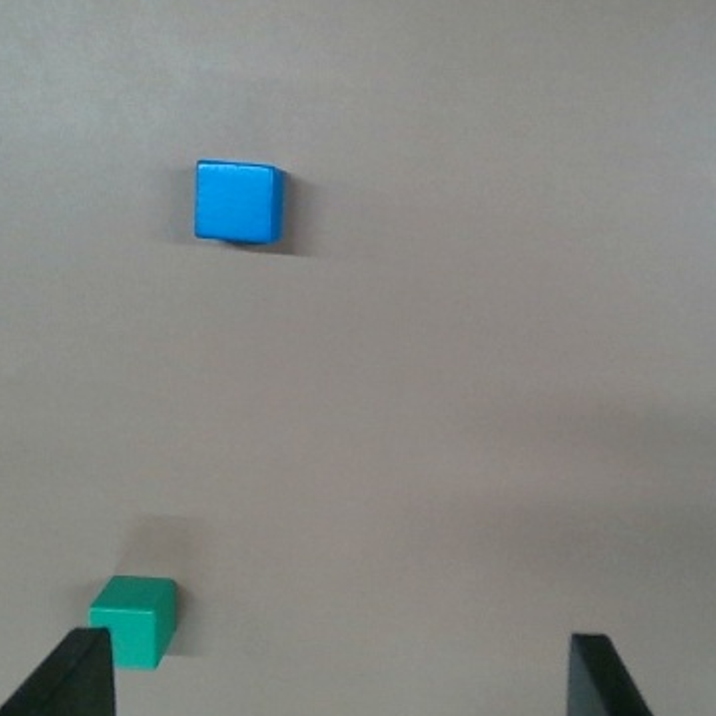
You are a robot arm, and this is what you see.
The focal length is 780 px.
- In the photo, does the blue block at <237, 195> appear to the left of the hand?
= yes
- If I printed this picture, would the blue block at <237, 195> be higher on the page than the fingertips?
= yes
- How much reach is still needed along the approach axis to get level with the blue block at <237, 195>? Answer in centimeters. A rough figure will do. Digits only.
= 35
